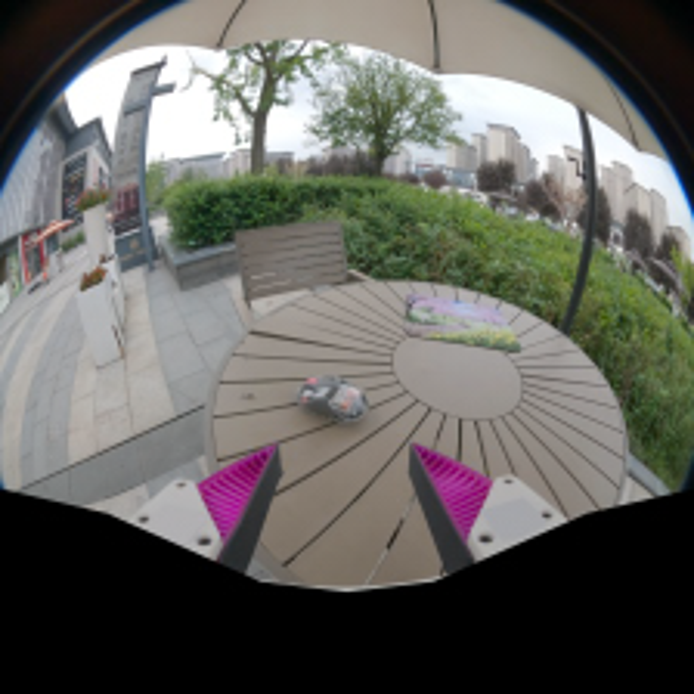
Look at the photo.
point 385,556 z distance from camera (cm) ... 19.6
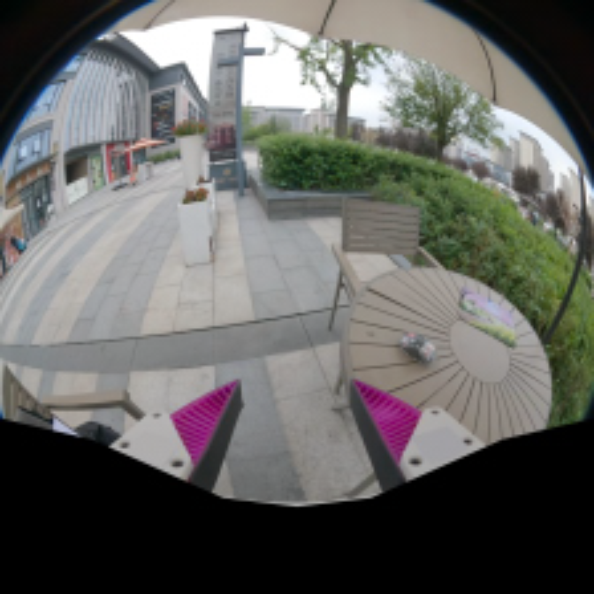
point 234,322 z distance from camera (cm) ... 169.9
